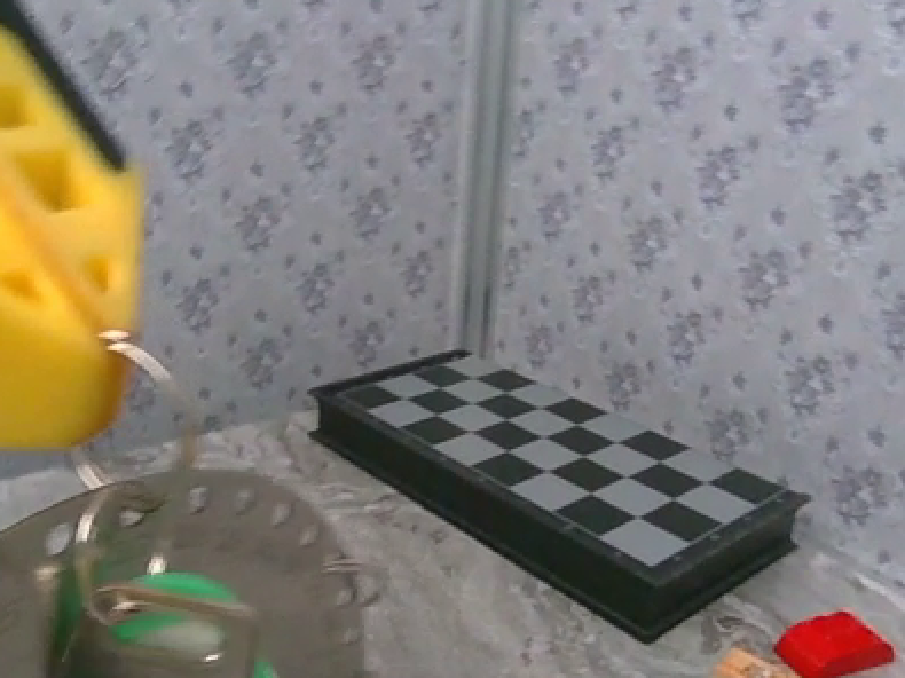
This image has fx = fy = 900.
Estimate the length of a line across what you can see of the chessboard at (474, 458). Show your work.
Actual span ≈ 36.5 cm
Edges: (318, 390), (746, 578)
Span in pixels = √((746 − 318)² + (578 − 390)²) = 467 px
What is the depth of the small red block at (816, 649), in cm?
53.6
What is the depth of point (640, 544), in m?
0.559
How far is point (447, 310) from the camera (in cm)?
94.2
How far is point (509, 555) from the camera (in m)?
0.611
